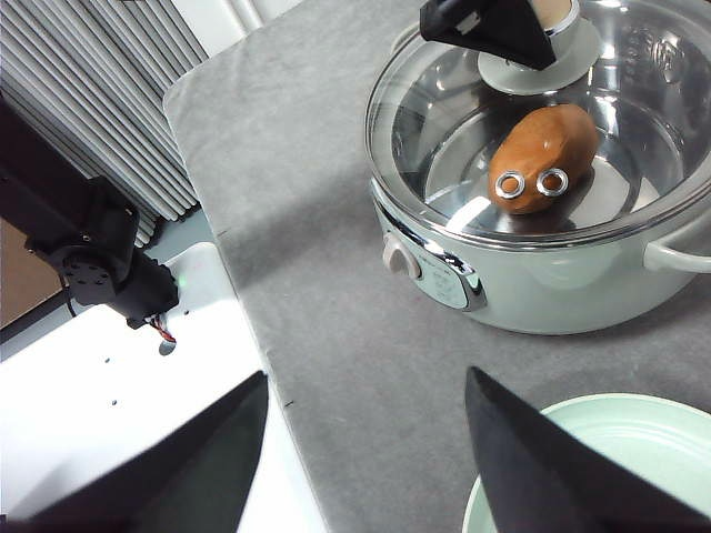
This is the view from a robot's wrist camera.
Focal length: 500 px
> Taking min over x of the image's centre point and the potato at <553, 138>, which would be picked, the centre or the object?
the centre
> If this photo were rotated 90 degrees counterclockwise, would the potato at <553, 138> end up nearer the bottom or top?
top
